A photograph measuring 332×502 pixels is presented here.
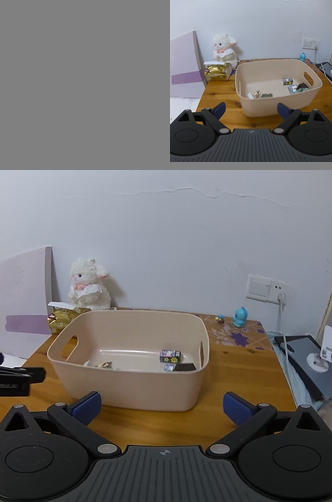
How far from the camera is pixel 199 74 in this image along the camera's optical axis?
593 mm

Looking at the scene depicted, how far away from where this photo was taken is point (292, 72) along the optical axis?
41.9 centimetres

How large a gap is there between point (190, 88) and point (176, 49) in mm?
342

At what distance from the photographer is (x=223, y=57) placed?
494 mm

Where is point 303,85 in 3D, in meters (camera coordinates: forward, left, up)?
(0.333, -0.212, -0.018)

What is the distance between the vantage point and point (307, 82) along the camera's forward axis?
0.344 meters

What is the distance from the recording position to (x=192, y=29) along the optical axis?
1.594 feet

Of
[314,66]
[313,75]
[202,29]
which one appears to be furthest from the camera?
[314,66]

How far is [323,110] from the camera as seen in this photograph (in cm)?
28.4

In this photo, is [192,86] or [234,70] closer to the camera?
[234,70]

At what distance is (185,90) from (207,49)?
408mm

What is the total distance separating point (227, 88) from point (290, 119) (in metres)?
0.390

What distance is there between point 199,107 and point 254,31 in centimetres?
53.4

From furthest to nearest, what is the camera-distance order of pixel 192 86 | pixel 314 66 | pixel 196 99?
pixel 196 99 > pixel 192 86 > pixel 314 66

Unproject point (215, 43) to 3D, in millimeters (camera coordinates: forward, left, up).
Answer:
(479, 207, 217)

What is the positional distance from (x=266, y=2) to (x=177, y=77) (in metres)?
0.859

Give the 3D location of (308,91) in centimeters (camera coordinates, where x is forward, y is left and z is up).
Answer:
(22.8, -16.4, -3.0)

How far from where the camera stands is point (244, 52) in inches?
24.91

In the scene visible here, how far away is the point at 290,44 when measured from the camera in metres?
0.599

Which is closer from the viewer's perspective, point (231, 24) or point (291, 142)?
point (291, 142)

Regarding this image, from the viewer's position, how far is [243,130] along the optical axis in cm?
6.0

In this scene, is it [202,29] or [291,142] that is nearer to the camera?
[291,142]

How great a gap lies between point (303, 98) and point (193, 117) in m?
0.280
